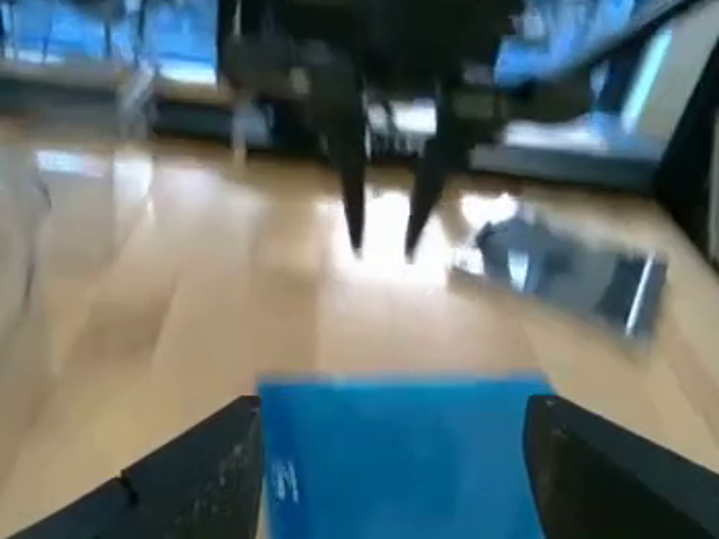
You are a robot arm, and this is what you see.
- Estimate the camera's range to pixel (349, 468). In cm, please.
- Approximately 32.0 centimetres.
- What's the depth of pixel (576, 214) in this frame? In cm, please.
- Approximately 62.1 centimetres.
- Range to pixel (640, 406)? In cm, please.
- Approximately 41.7 centimetres.
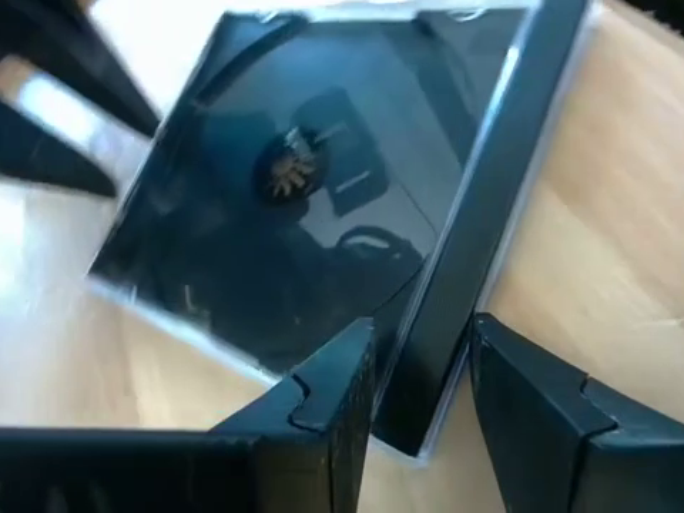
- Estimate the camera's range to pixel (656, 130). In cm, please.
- Approximately 10.5 centimetres.
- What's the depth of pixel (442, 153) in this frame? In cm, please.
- Approximately 12.4 centimetres.
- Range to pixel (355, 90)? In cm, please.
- Approximately 14.4 centimetres.
